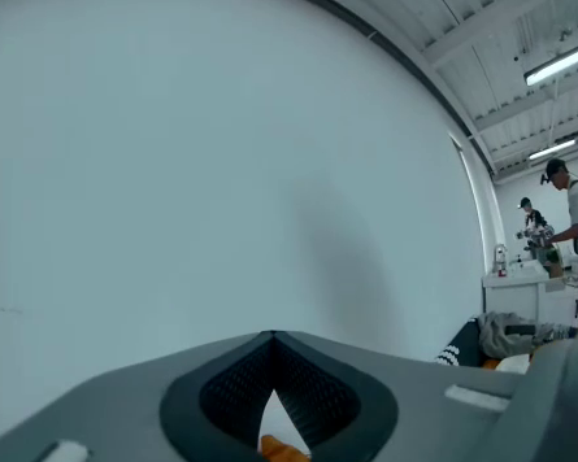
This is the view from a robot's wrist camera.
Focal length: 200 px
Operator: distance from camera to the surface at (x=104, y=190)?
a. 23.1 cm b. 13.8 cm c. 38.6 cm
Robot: a
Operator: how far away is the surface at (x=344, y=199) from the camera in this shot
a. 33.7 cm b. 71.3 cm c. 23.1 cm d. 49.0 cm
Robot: d
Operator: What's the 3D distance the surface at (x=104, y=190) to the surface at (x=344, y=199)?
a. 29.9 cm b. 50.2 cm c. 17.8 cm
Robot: b
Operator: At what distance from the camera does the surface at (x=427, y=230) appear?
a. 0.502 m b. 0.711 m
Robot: b
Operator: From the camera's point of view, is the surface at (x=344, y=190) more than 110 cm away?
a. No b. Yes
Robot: a
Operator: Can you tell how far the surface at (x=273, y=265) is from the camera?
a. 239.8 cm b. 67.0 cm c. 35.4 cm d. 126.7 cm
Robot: c
